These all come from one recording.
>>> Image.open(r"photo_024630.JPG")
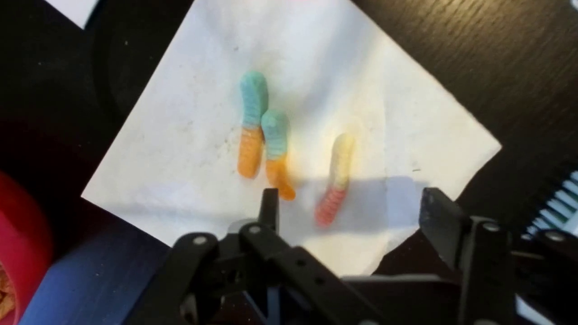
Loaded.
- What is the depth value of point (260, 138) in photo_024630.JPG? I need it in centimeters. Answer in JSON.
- {"value_cm": 17.3}
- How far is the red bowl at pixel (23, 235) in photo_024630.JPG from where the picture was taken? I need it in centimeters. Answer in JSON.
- {"value_cm": 16.8}
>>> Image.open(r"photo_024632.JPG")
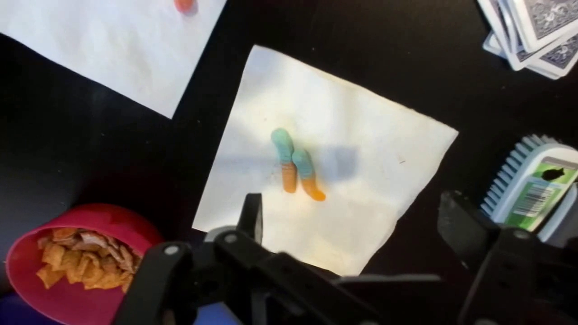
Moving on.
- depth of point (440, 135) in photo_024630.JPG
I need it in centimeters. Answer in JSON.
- {"value_cm": 17.4}
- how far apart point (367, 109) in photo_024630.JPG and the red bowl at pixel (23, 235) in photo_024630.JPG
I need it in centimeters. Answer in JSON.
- {"value_cm": 18.6}
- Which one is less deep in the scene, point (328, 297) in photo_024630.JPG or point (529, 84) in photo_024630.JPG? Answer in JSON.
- {"value": "point (328, 297) in photo_024630.JPG"}
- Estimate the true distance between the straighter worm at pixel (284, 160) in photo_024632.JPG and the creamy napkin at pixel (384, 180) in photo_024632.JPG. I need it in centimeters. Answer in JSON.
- {"value_cm": 8.4}
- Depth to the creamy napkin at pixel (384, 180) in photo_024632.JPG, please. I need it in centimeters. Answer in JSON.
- {"value_cm": 27.2}
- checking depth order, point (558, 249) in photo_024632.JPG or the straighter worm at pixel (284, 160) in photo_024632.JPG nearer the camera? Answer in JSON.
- {"value": "point (558, 249) in photo_024632.JPG"}
